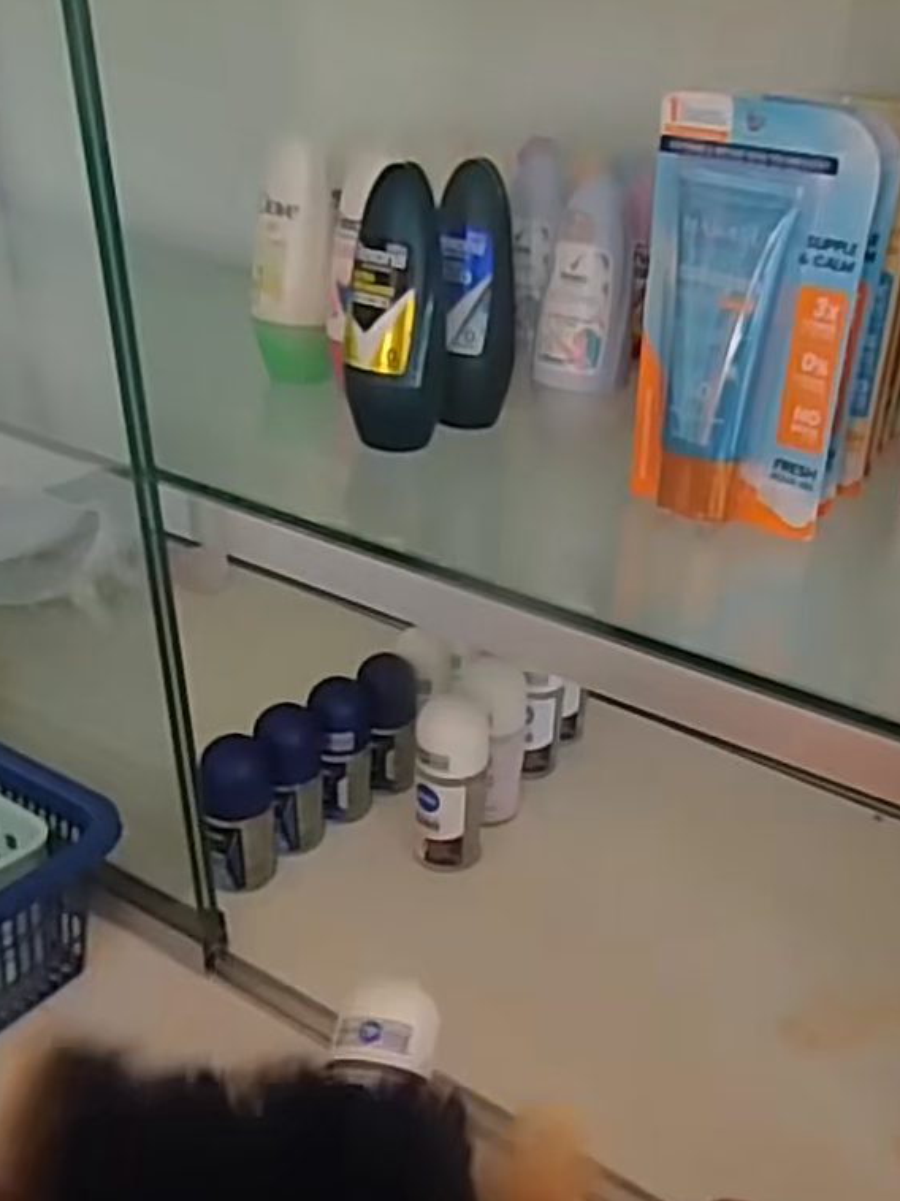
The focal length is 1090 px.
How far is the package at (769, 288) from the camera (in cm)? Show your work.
Edge pixels: (778, 94), (728, 523)
Physical size ≈ 15.7 cm
Apparent size = √((778 - 728)² + (523 - 94)²) = 432 px
Depth = focal length · physical size / apparent size = 1090 · 15.7 / 432 = 39.6 cm
